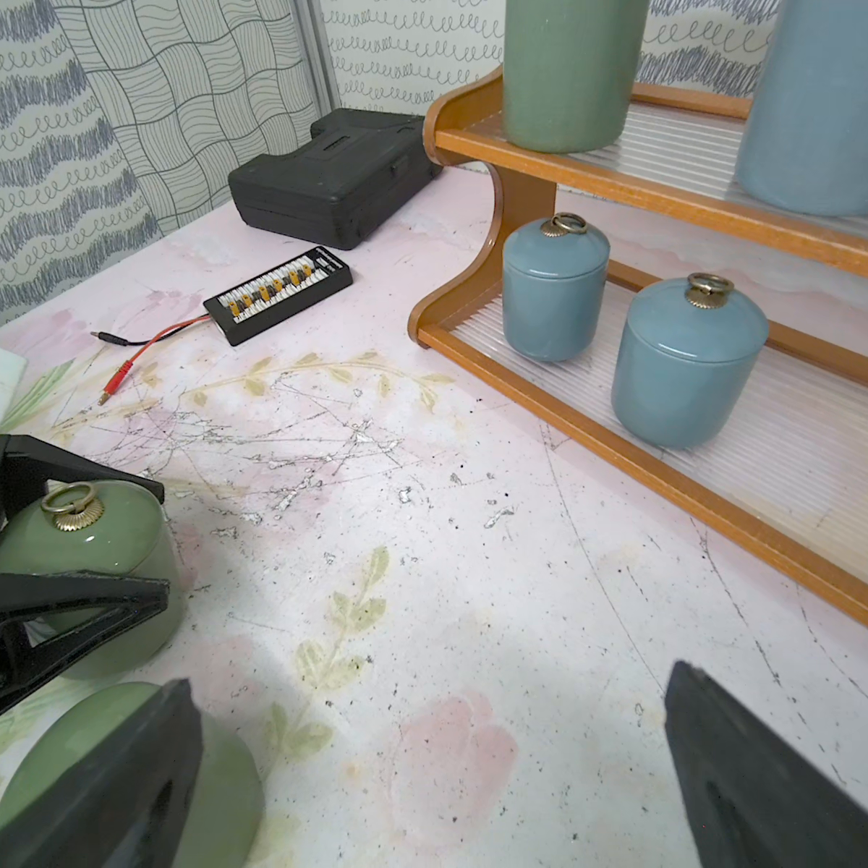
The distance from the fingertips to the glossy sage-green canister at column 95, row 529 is 8.7 inches.
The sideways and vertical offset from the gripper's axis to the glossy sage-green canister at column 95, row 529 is 6.6 inches to the left and 2.5 inches down.
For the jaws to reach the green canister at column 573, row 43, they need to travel 2.9 inches to the right, 5.6 inches up and 10.0 inches forward.
